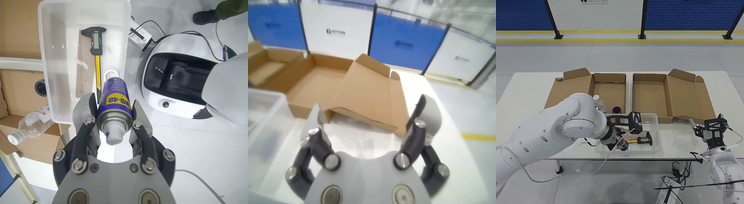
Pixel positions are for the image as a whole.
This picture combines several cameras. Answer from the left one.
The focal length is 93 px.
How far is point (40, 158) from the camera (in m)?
0.458
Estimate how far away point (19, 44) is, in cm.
28.6
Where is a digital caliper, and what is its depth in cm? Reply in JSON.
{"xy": [96, 41], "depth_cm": 26.1}
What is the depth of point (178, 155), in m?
1.287
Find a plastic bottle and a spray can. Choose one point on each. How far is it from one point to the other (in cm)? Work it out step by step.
Plastic bottle: pixel (29, 127), depth ≈ 21.5 cm
Spray can: pixel (114, 86), depth ≈ 14.3 cm
Gap in the image plane ≈ 22.7 cm
Depth gap = 21.5 − 14.3 = 7.2 cm
Straight-line distance = √(gap in the image plane² + depth gap²) = √(22.7² + 7.2²) = 23.8 cm
